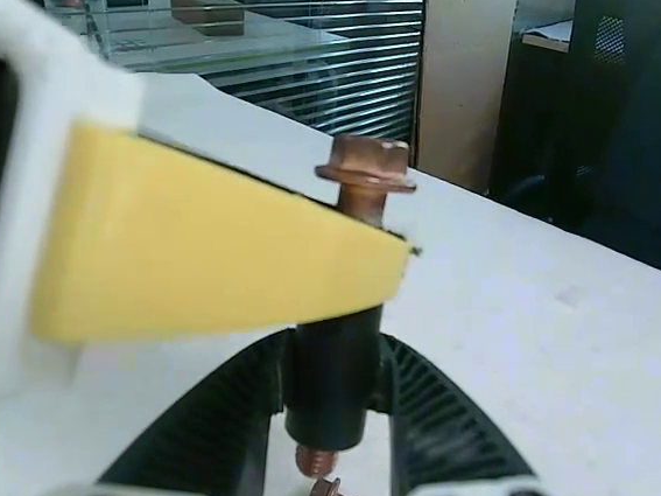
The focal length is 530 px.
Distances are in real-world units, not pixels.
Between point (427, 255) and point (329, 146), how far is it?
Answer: It's about 20.8 centimetres.
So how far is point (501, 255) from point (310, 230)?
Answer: It's about 34.4 centimetres.
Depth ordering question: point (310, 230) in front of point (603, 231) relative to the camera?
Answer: Yes
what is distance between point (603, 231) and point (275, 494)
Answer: About 36.0 centimetres, straight-line.
